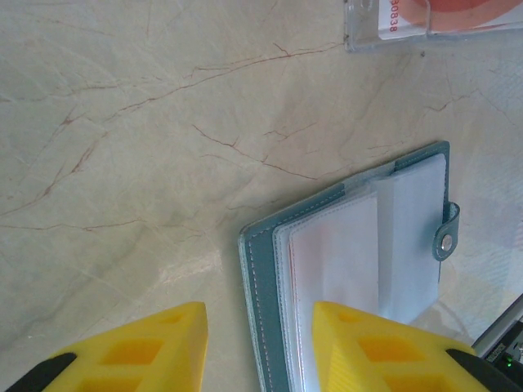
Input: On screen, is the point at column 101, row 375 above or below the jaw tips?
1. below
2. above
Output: 1. below
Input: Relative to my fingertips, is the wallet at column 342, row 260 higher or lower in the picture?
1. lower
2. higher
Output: 2. higher
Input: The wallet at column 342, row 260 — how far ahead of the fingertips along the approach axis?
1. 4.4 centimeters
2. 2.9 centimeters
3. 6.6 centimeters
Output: 1. 4.4 centimeters
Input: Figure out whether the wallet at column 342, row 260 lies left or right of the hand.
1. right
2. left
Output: 1. right
